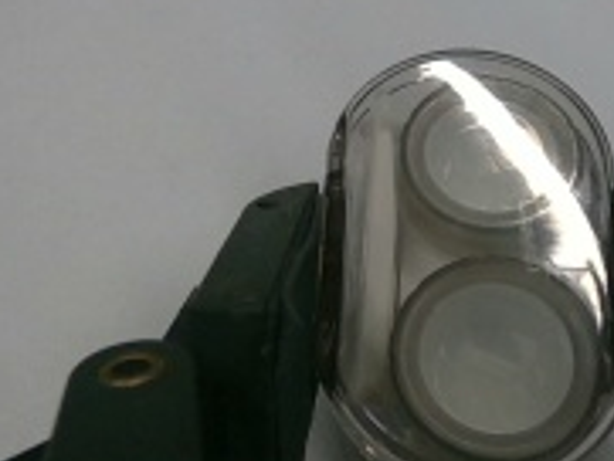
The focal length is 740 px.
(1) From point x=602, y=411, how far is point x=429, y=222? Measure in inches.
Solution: 1.1
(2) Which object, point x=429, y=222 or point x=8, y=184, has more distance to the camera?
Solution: point x=8, y=184
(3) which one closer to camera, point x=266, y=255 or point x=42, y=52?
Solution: point x=266, y=255
